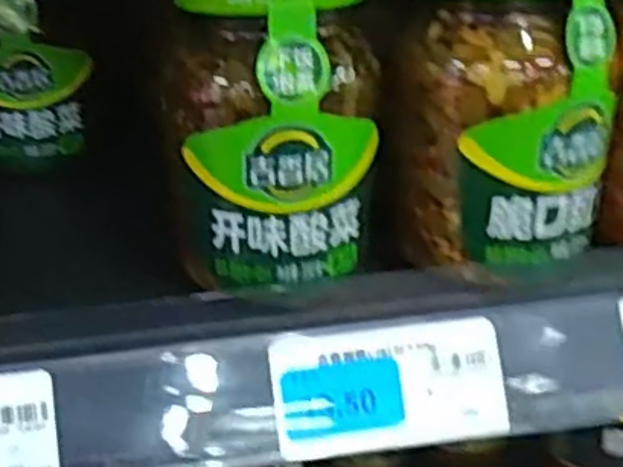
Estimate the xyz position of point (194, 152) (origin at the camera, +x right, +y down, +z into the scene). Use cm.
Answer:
(-4.1, -2.8, 29.5)

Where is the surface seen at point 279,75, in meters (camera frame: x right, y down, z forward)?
(-0.011, -0.050, 0.274)

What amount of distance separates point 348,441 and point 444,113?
11.6 centimetres

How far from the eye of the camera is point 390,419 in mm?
309

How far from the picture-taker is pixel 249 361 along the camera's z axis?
0.299 metres

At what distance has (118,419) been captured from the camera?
0.935 ft

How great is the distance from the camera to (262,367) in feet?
0.983

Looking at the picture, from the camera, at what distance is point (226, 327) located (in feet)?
0.980

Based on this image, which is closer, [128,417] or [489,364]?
[128,417]

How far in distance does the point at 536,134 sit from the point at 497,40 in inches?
1.33

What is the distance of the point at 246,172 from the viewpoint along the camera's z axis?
28.6 centimetres

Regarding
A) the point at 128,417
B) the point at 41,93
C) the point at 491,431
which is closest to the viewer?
the point at 128,417

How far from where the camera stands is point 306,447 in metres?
0.302

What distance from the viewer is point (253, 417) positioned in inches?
11.69

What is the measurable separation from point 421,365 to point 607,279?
0.253 ft

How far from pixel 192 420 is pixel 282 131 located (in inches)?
3.94

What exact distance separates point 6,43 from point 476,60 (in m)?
0.233

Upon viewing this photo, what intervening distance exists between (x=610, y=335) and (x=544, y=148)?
7.5cm

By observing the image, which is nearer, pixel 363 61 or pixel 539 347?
pixel 363 61

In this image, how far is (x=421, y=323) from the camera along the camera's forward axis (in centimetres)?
31.4

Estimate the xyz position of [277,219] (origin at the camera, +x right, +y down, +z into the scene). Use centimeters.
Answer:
(-1.2, -0.5, 29.5)

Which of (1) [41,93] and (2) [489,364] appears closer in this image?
(2) [489,364]

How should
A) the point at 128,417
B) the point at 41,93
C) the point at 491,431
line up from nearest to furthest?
the point at 128,417
the point at 491,431
the point at 41,93
